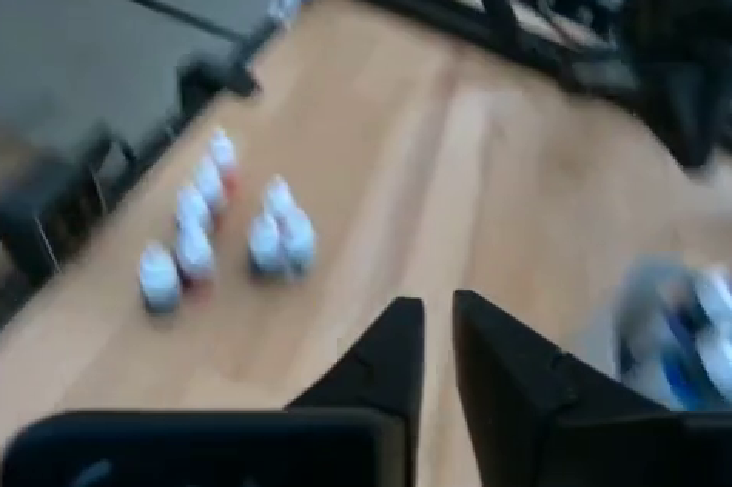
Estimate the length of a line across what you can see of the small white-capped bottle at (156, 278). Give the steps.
Actual size ≈ 1.8 cm
Edge pixels: (141, 282), (178, 273)
Size in pixels = √((178 - 141)² + (282 - 273)²) = 38 px
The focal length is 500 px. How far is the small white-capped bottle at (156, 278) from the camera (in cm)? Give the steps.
Distance from the camera = focal length × actual size / size in pixels = 500 × 1.8 / 38 = 23.7 cm
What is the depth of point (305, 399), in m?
0.062
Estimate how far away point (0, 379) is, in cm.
23.4
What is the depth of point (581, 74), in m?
0.385
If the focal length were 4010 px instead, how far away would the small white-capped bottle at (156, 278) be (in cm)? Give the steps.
Distance from the camera = focal length × actual size / size in pixels = 4010 × 1.8 / 38 = 189.9 cm
